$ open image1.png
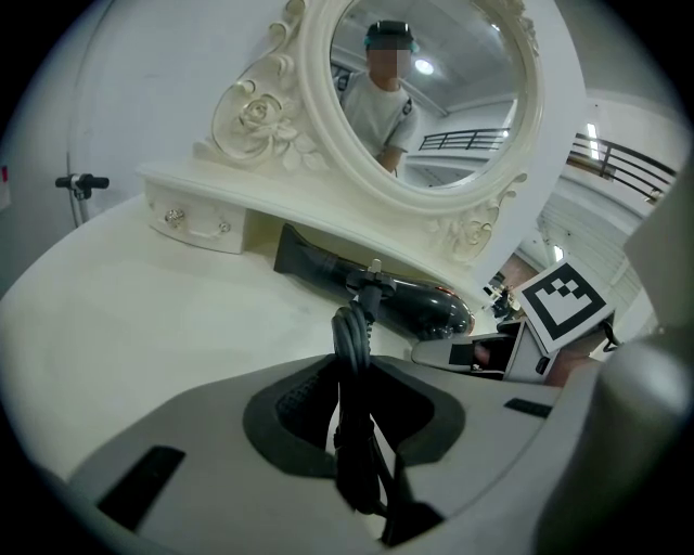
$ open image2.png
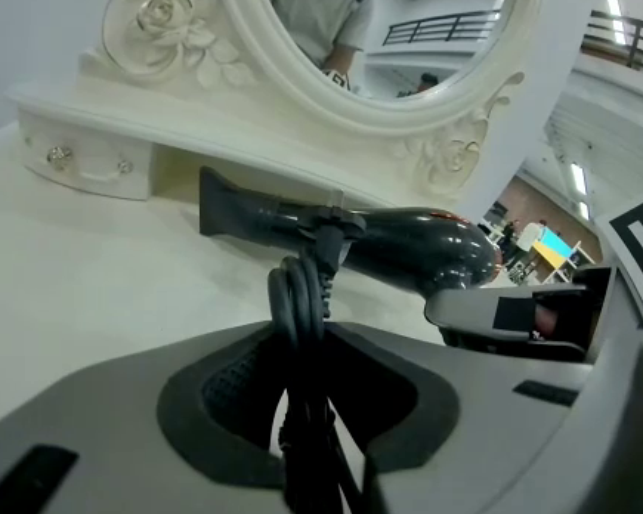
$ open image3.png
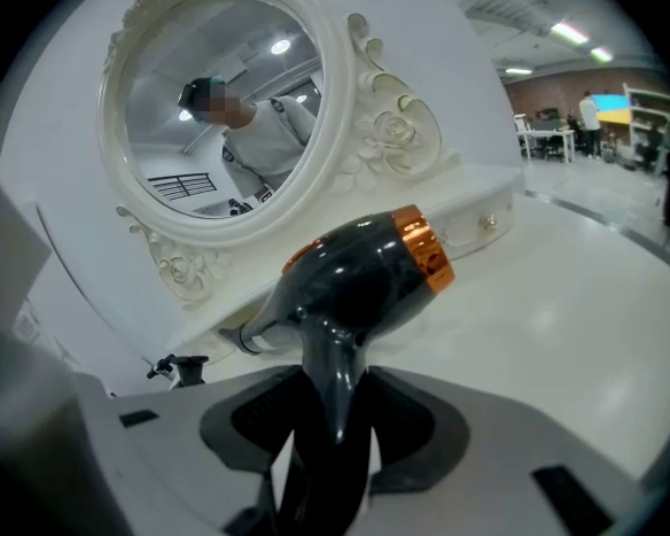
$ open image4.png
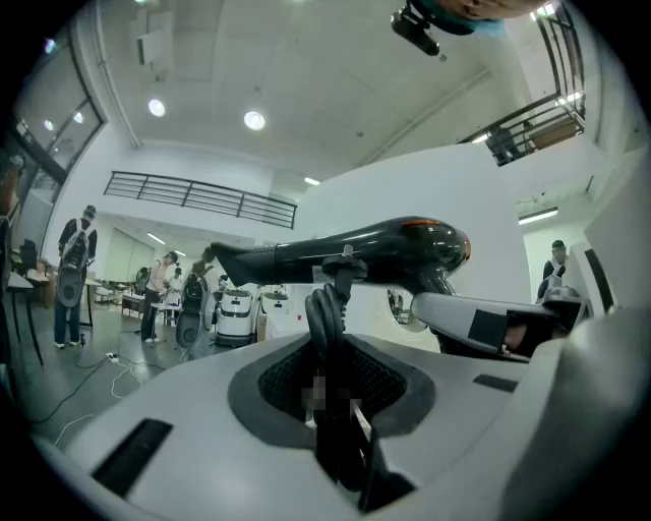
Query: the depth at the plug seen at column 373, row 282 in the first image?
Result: 12.3 cm.
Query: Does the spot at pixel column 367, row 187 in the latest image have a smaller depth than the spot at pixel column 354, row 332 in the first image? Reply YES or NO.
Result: NO.
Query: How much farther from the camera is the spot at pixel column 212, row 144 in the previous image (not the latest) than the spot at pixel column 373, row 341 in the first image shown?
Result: 326.1 cm.
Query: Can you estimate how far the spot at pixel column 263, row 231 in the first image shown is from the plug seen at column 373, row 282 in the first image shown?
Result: 23.1 cm.
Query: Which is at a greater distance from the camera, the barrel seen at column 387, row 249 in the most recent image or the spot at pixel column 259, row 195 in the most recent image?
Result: The spot at pixel column 259, row 195 in the most recent image.
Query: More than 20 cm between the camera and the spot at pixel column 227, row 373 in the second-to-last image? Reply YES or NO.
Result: YES.
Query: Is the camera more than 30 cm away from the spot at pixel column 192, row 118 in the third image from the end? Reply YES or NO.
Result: NO.
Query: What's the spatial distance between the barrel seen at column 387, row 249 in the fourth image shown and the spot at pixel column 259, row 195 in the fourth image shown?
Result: 420.6 cm.
